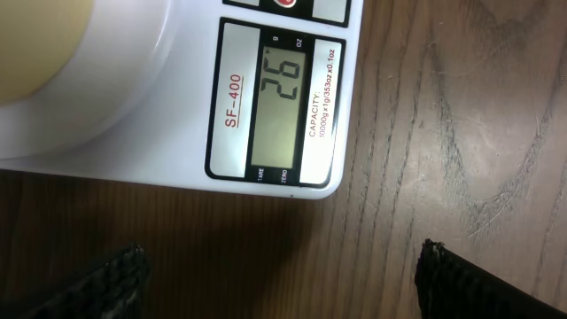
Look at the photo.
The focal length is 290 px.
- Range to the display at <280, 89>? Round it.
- about 0.13 meters
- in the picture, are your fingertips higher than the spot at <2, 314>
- yes
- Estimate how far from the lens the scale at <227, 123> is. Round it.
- about 0.12 meters
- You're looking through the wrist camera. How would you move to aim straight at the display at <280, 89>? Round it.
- left by 0.00 meters; up by 0.04 meters
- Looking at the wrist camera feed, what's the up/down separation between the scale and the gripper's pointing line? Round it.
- up by 0.03 meters
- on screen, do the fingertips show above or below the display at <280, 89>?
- below
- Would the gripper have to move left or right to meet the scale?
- left
